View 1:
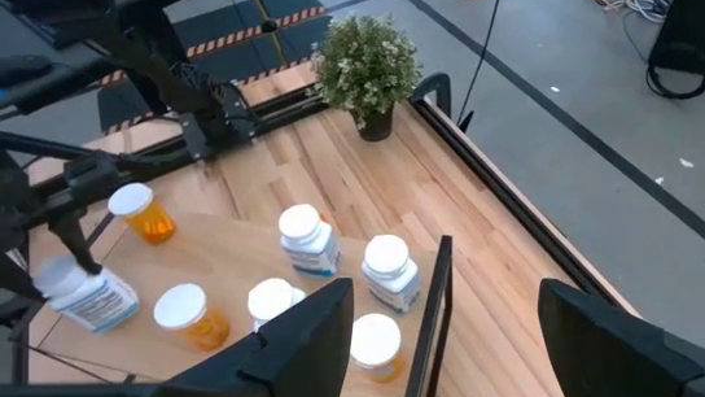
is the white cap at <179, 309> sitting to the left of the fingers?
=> Yes.
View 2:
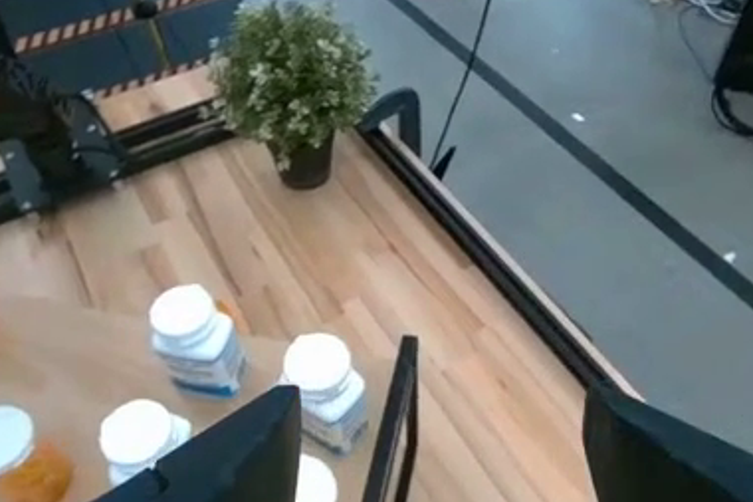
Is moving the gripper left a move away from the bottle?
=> No.
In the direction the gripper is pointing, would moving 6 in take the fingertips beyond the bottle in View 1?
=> No.
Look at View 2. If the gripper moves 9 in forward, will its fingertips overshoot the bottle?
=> No.
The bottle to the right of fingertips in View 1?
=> No.
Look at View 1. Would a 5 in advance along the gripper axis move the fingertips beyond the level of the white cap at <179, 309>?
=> No.
